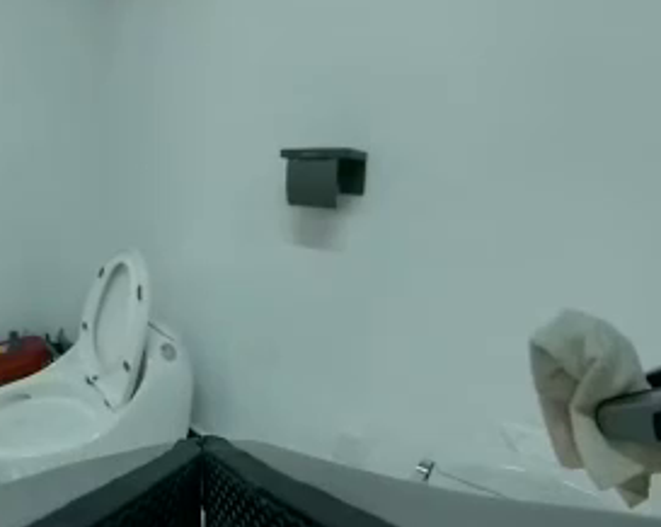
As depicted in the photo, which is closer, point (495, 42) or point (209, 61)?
point (495, 42)

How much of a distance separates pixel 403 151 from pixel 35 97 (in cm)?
129.0

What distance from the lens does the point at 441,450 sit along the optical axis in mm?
866

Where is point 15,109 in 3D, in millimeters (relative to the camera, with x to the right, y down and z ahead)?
(-1093, -593, 927)

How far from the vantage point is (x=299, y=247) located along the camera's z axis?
967 mm

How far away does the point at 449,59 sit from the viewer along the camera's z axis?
2.448ft

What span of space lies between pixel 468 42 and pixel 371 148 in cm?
30.5

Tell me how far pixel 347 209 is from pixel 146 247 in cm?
80.5

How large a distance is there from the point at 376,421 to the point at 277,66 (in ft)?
3.135

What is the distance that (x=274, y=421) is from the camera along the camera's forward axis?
42.49 inches

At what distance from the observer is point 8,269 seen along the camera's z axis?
1.002 metres

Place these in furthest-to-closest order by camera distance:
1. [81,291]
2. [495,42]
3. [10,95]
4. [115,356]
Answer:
[81,291]
[10,95]
[115,356]
[495,42]

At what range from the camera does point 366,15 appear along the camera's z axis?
31.24 inches

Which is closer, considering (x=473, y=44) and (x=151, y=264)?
(x=473, y=44)

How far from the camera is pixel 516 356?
2.558 ft

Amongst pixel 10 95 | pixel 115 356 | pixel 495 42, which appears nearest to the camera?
pixel 495 42

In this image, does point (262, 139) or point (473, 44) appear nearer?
point (473, 44)

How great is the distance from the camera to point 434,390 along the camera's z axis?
33.99 inches

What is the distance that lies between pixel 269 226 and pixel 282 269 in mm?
124

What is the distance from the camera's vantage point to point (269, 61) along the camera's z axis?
3.001 feet

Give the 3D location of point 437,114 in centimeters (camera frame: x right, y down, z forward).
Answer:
(23.5, -30.6, 77.9)

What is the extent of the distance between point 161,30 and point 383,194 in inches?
38.38

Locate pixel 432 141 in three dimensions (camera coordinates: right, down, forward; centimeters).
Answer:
(22.3, -25.3, 79.4)
